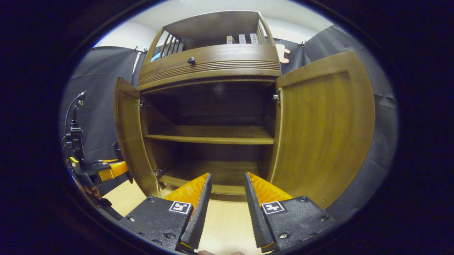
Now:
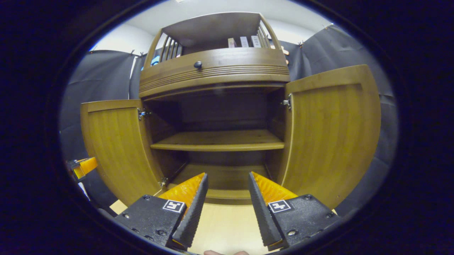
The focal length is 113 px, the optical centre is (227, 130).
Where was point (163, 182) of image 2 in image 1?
[156, 173]
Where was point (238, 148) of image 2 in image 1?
[227, 141]
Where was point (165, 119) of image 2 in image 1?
[163, 112]
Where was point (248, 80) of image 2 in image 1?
[238, 75]
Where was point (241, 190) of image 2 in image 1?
[231, 185]
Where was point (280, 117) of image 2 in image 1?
[272, 113]
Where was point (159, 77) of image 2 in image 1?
[157, 72]
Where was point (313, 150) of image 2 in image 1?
[300, 146]
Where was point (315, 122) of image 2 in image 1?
[302, 116]
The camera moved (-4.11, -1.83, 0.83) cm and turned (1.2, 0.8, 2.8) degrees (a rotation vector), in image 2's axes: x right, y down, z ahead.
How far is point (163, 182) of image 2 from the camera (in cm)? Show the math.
Same point in image 1: (156, 173)
Lens distortion: too large to triangulate
Estimated depth ≈ 44.9 cm
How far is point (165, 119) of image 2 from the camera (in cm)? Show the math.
Same point in image 1: (163, 112)
Lens distortion: too large to triangulate
Estimated depth ≈ 54.0 cm
